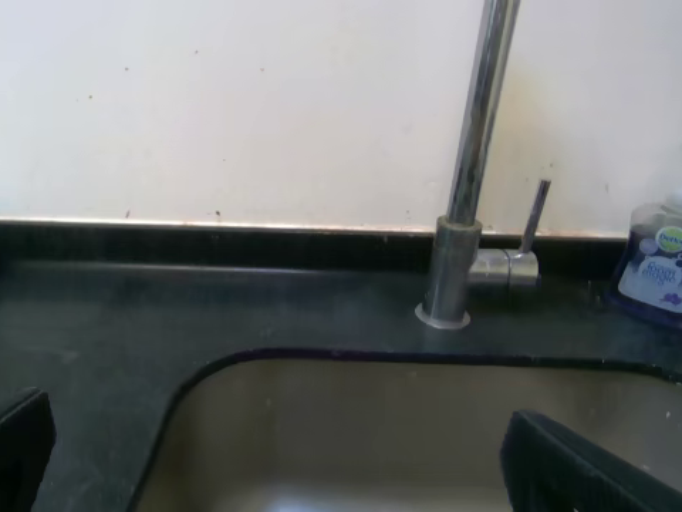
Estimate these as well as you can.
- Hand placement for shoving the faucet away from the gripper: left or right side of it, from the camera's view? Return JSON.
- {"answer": "left"}
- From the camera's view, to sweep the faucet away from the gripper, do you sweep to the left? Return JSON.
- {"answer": "no"}
